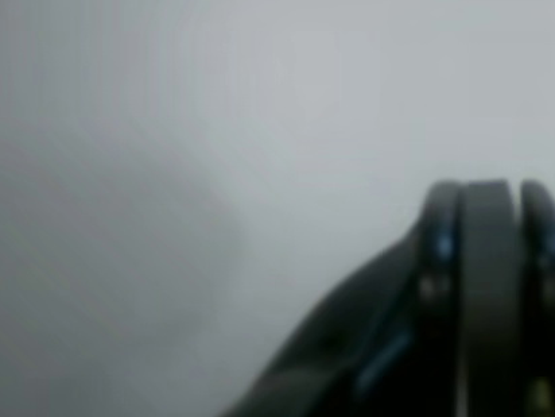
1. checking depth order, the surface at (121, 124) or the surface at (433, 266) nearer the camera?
the surface at (433, 266)
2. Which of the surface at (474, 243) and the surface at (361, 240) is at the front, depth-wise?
the surface at (474, 243)
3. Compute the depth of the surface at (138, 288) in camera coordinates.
about 17.6 centimetres
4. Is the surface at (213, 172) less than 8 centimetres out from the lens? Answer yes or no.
no
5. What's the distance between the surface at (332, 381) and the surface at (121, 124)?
about 11.8 centimetres
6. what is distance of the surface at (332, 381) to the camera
about 7.7 centimetres
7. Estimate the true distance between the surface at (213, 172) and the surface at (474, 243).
about 8.5 centimetres
